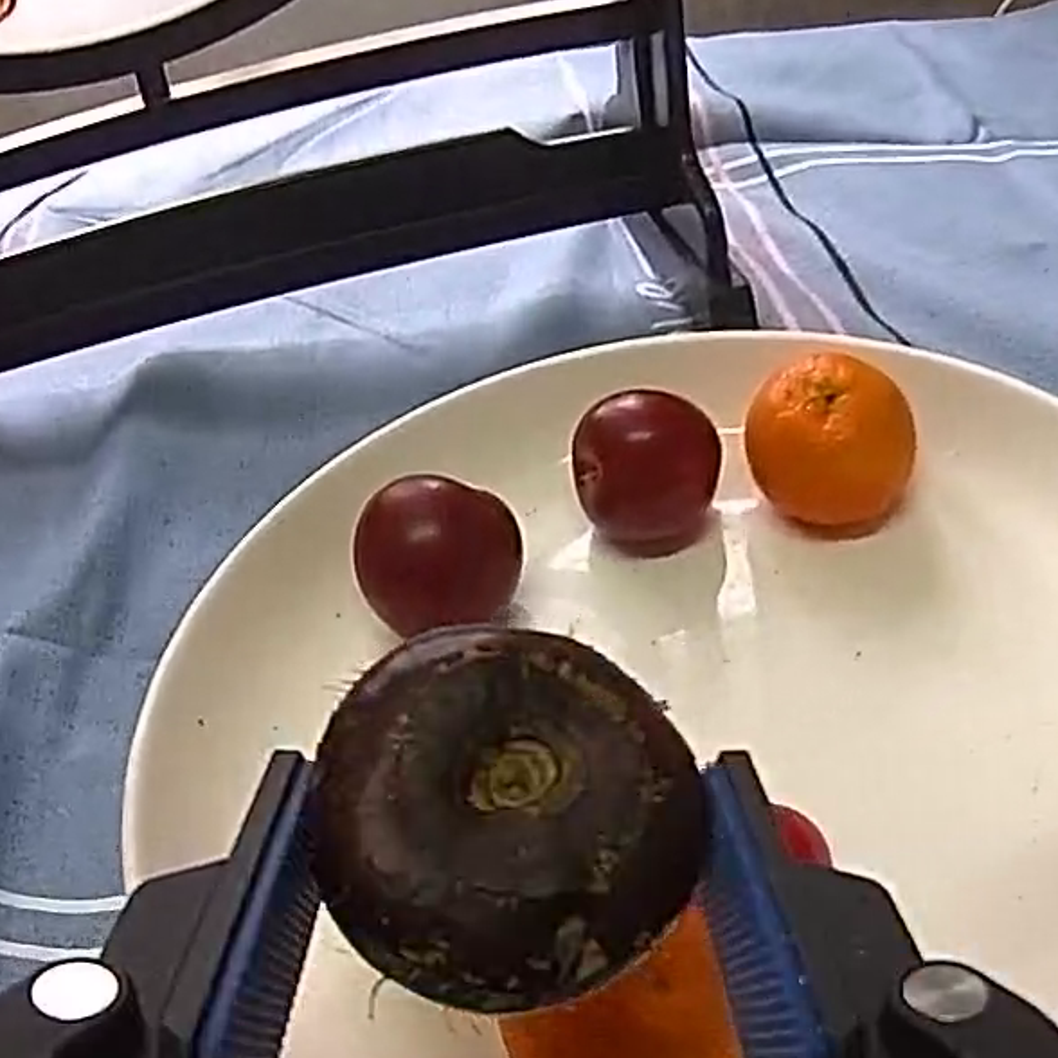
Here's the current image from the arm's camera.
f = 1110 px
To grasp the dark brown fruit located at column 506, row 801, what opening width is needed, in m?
0.040 m
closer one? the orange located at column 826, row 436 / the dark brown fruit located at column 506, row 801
The dark brown fruit
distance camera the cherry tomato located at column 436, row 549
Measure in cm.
25.8 cm
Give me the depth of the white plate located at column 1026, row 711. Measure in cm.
23.2 cm
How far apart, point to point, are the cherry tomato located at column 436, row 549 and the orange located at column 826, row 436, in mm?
100 mm
